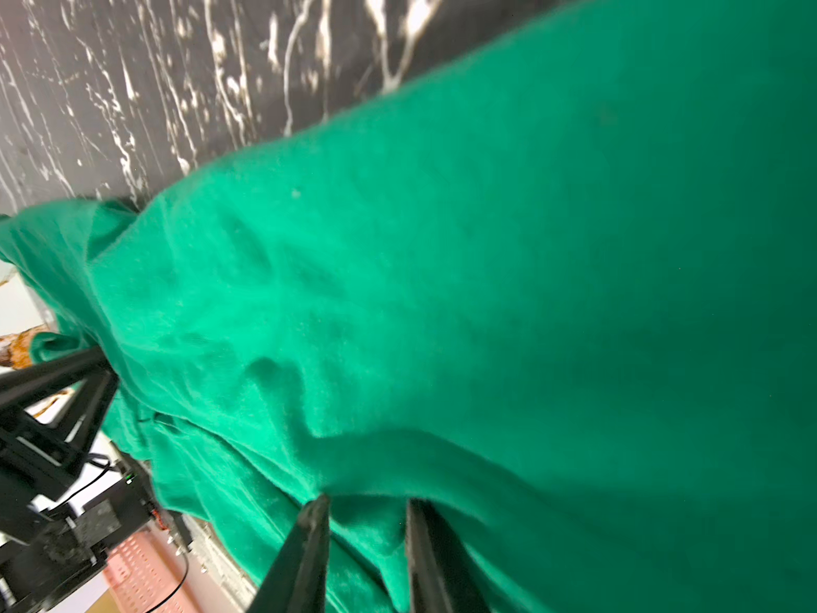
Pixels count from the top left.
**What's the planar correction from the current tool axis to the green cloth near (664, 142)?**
1.4 inches right, 3.4 inches up

